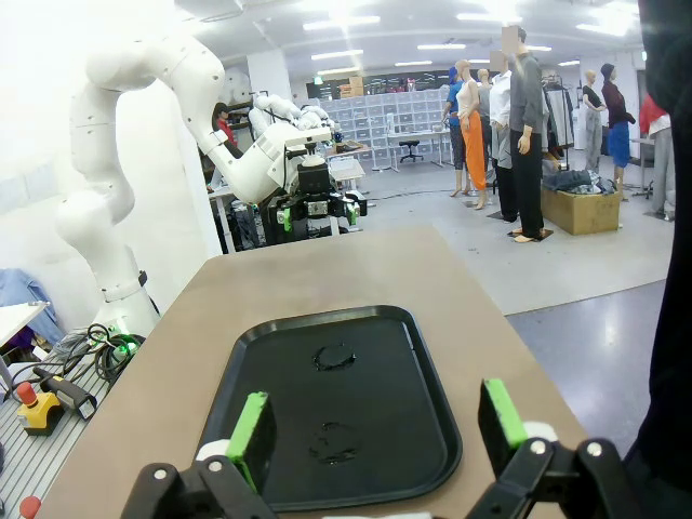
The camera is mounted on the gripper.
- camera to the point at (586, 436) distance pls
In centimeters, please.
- Approximately 28.5 cm
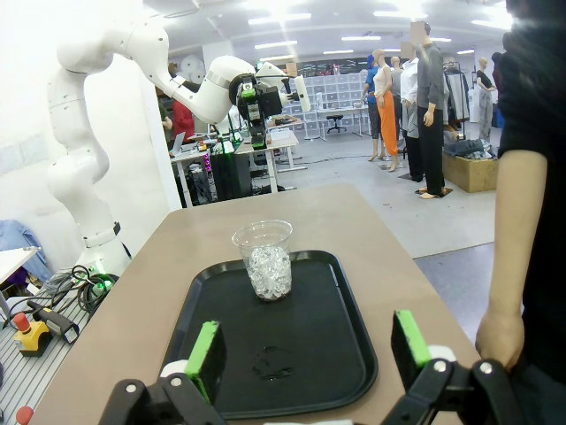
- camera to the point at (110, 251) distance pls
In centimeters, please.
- Approximately 84.1 cm
